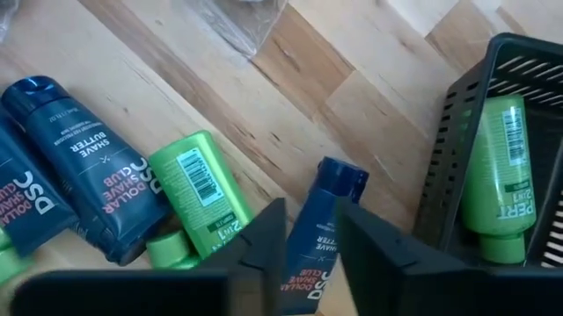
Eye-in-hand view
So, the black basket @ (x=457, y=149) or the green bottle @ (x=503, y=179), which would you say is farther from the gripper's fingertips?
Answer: green bottle
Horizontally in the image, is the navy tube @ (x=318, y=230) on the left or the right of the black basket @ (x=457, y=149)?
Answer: left
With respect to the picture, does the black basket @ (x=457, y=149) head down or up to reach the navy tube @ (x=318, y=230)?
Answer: down
